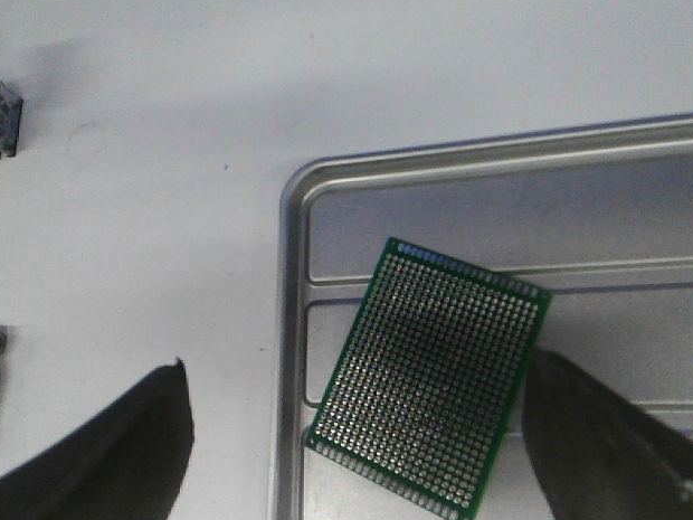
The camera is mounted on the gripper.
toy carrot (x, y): No toy carrot in view
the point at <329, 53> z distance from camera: 24.2 centimetres
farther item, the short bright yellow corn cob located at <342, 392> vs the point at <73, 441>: Not visible
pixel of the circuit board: <430, 379>
